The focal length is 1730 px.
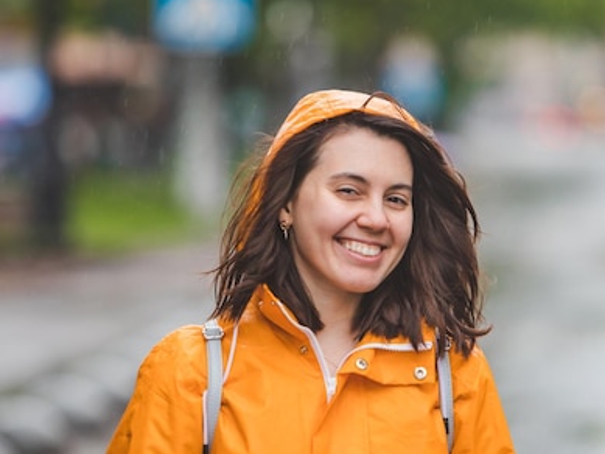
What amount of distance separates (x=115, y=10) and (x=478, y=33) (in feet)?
47.0

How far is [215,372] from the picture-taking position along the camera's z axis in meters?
3.08

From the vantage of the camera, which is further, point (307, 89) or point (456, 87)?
point (456, 87)

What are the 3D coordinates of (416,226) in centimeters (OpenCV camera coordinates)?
(22, 0, 333)

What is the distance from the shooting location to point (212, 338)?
10.3ft

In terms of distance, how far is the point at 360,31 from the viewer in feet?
129

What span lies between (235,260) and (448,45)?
52.8 m

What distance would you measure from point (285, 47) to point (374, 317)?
122 ft

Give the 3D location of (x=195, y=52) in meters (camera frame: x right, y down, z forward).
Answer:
(-1.72, -2.80, 27.77)

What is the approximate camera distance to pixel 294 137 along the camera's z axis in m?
3.16

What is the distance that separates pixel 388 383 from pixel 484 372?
23 cm

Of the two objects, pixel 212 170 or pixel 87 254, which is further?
pixel 212 170

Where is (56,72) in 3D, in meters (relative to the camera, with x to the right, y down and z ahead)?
(-3.10, -1.95, 21.96)

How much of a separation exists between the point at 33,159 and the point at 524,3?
120 feet

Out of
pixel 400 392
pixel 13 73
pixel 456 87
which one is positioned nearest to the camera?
pixel 400 392

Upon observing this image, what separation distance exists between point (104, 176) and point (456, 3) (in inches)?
459

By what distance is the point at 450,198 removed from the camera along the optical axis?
3304mm

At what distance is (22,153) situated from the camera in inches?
1465

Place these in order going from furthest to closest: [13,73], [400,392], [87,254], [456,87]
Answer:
[456,87], [13,73], [87,254], [400,392]

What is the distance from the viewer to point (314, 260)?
318 centimetres

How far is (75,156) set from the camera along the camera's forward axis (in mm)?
42476

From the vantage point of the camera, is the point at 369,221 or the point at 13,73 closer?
the point at 369,221

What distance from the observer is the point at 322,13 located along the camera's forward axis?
121ft
